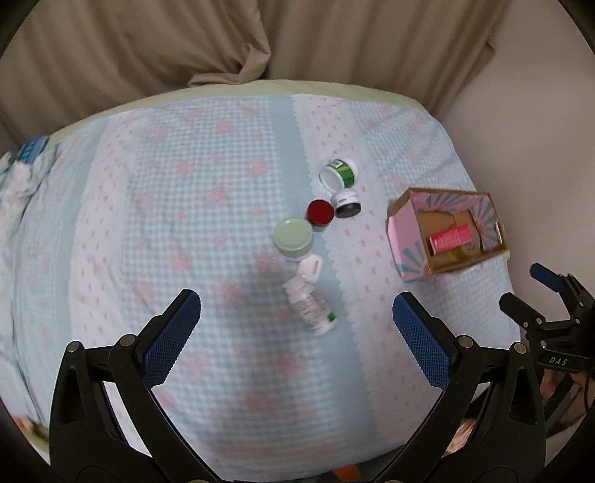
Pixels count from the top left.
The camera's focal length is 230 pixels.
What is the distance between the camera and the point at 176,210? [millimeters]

402 mm

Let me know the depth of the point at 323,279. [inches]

16 in

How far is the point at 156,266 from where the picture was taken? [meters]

0.35 m

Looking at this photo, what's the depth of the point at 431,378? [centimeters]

6 cm

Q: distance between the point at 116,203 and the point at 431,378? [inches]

22 in

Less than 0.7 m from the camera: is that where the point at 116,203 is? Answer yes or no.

Yes

